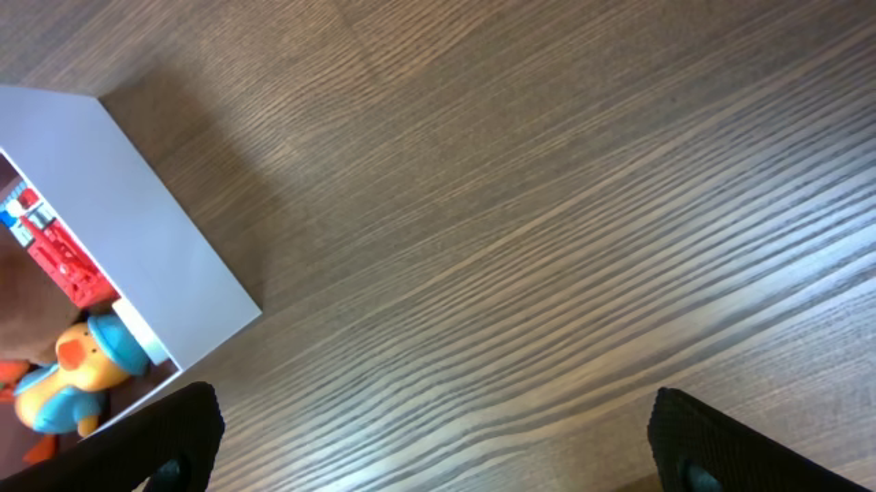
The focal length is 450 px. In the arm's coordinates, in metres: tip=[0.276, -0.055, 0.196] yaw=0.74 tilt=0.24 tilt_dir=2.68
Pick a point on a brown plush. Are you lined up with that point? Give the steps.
Brown plush: pixel (37, 309)
Where the gripper would land: (462, 233)
Error right in the image ≈ -0.279 m
Error up in the image ≈ -0.050 m
Image right, in the arm's axes = (cos(yaw), sin(yaw)) = (cos(0.74), sin(0.74)) = (0.738, 0.674)
Image up, in the arm's axes = (-sin(yaw), cos(yaw)) = (-0.674, 0.738)
Move = error right · image right + error up · image up = -0.279 · (0.738, 0.674) + (-0.050) · (-0.674, 0.738) = (-0.172, -0.225) m
Goal = tip + move = (0.276, -0.055) + (-0.172, -0.225) = (0.104, -0.280) m
Length of the move = √((-0.172)² + (-0.225)²) = 0.283 m
Lined up (within 0.02 m)? 0.283 ≥ 0.02, so no
